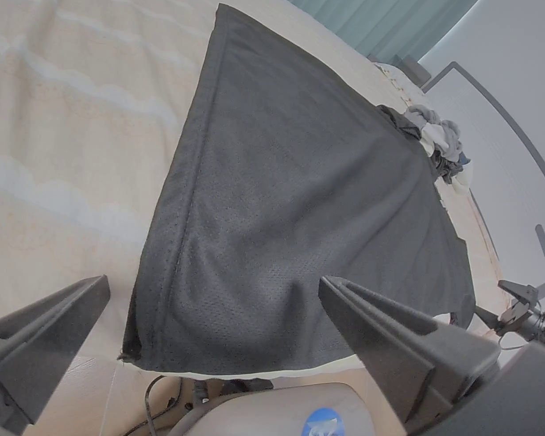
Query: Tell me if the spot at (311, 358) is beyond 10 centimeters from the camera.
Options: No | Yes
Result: Yes
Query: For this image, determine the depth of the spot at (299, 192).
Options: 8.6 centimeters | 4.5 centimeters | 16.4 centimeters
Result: 16.4 centimeters
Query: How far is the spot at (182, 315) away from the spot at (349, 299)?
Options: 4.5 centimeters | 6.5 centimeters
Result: 6.5 centimeters
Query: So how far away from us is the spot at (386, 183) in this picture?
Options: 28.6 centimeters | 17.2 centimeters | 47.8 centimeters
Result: 28.6 centimeters
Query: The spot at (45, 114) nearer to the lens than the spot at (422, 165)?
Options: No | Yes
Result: Yes
